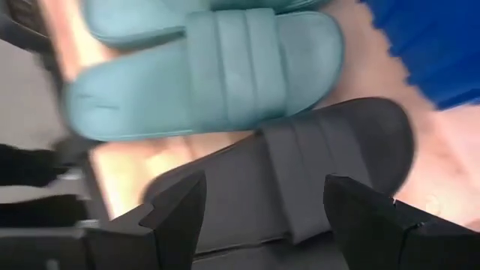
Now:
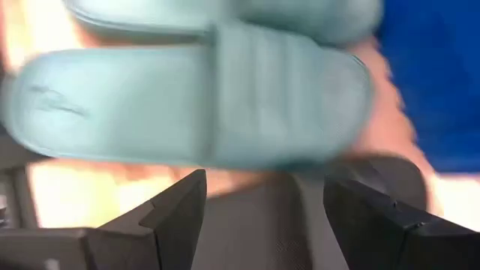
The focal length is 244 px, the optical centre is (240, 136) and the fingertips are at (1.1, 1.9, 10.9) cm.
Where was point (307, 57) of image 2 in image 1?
[266, 25]
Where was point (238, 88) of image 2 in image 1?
[206, 64]
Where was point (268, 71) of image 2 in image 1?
[231, 45]
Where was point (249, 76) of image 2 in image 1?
[215, 53]
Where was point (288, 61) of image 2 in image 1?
[248, 33]
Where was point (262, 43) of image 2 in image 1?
[222, 24]
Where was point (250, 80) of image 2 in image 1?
[216, 56]
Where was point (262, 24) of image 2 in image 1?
[228, 9]
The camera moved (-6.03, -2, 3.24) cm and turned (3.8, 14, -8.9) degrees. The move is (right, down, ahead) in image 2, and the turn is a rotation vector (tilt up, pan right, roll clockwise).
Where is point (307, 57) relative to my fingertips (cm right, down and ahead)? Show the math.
In image 1: (266, 25)
Lens distortion: small
Without the rotation = (266, 25) rotated by (-3.8, -14, 8.9) degrees = (222, 45)
Shift in x = 222 - 307 = -85 px
Pixels from centre = 222 - 240 = -18 px
Depth = (focal length * move right - pixels from centre * move ahead) / shift = (244 * (-6.03) - (-18) * 3.24) / (-85) = (-1471.32 - (-58.32)) / (-85) = -1413 / (-85) = 16.6 cm
Right of the camera = (x - centre x) * depth / focal length = (307 - 240) * 16.6 / 244 = 4.6 cm
Down from the camera = (y - centre y) * depth / focal length = (57 - 136) * 16.6 / 244 = -5.4 cm
From the fingertips = (right, down, depth) - fingertips = (4.6, -5.4, 16.6) - (1.1, 1.9, 10.9) = (3.5, -7.3, 5.7) cm
Is that point where the fingertips would close? no
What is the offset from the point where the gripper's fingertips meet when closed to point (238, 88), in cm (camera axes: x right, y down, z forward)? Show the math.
In image 1: (206, 64)
Lens distortion: small
Without the rotation = (206, 64) rotated by (-3.8, -14, 8.9) degrees = (154, 68)
Shift in x = 154 - 238 = -84 px
Pixels from centre = 154 - 240 = -86 px
Depth = (focal length * move right - pixels from centre * move ahead) / shift = (244 * (-6.03) - (-86) * 3.24) / (-84) = (-1471.32 - (-278.64)) / (-84) = -1192.68 / (-84) = 14.2 cm
Right of the camera = (x - centre x) * depth / focal length = (238 - 240) * 14.2 / 244 = -0.1 cm
Down from the camera = (y - centre y) * depth / focal length = (88 - 136) * 14.2 / 244 = -2.8 cm
From the fingertips = (right, down, depth) - fingertips = (-0.1, -2.8, 14.2) - (1.1, 1.9, 10.9) = (-1.2, -4.7, 3.3) cm
Is that point where the fingertips would close? no
